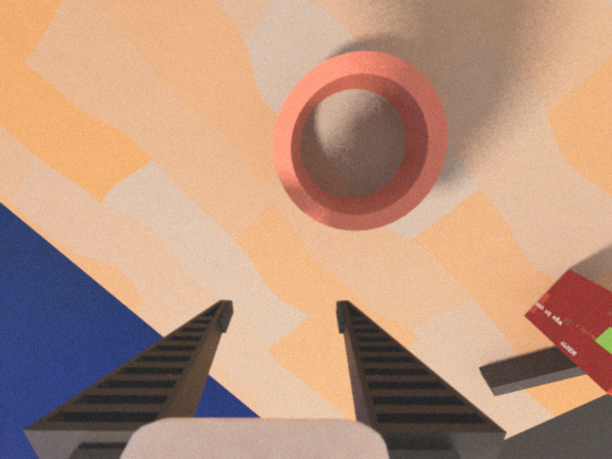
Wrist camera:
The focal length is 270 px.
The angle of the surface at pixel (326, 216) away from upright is 90°.
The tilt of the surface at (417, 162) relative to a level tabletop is 90°.
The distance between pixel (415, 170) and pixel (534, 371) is 20 centimeters.
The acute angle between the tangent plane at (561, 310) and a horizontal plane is 90°.
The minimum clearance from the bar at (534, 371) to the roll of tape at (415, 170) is 18 centimeters.
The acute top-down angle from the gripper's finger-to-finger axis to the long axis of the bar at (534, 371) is 26°.
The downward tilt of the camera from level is 71°.
